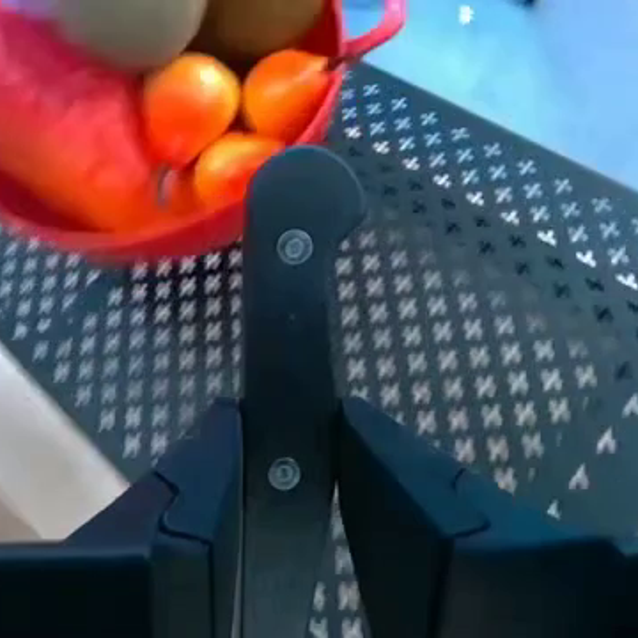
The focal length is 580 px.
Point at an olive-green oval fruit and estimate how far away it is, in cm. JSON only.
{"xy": [135, 32], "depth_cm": 17.7}
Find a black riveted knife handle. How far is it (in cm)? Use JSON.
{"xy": [305, 192], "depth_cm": 9.4}
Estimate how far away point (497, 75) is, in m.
1.406
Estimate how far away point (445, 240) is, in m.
0.230
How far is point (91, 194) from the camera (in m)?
0.199
